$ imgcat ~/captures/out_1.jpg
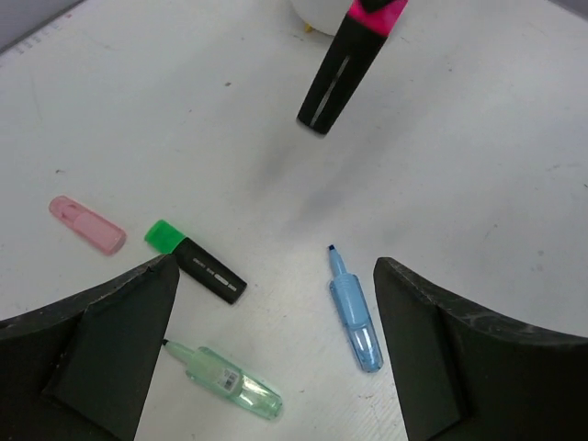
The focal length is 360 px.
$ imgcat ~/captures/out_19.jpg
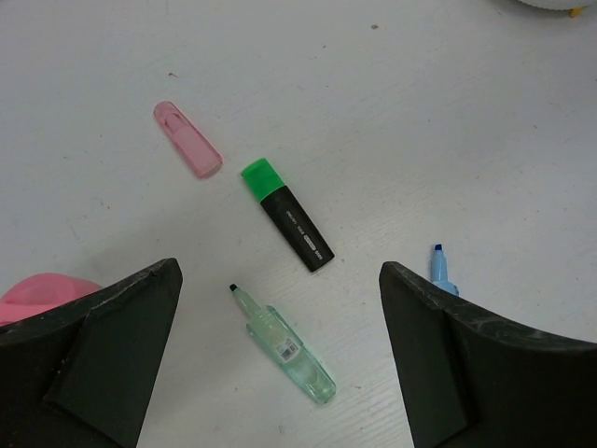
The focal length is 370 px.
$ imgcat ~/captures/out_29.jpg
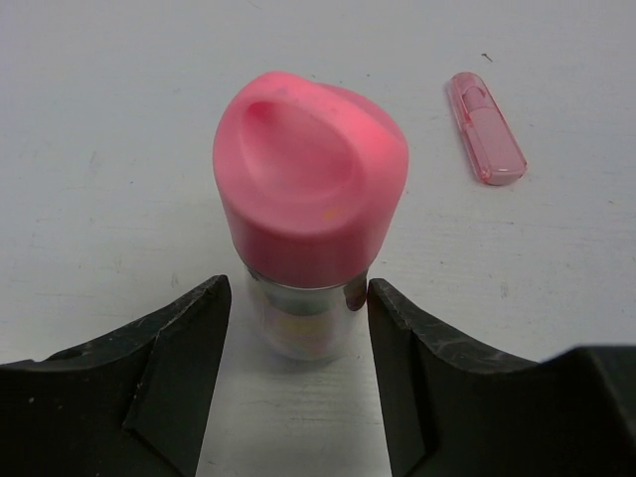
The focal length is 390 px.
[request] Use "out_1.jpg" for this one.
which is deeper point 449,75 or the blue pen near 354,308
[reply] Point 449,75
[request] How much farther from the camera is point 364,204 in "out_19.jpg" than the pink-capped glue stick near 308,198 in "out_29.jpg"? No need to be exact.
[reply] 24 centimeters
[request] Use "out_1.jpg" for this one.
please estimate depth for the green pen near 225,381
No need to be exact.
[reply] 29 centimeters
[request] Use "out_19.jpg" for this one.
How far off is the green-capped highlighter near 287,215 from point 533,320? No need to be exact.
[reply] 22 centimeters
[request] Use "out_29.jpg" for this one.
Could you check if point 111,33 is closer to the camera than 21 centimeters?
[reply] No
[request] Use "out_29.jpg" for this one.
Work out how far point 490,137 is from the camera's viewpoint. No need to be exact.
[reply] 23 centimeters
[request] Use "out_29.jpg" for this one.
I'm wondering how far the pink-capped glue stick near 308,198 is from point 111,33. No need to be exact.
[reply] 29 centimeters
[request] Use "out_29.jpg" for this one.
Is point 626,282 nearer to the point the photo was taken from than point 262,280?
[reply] No
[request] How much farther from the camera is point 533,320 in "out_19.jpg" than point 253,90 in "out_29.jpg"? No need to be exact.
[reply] 22 centimeters
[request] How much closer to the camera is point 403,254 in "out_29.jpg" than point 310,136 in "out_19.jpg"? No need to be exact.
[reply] 13 centimeters
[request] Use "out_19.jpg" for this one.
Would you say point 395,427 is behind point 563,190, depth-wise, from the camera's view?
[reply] No
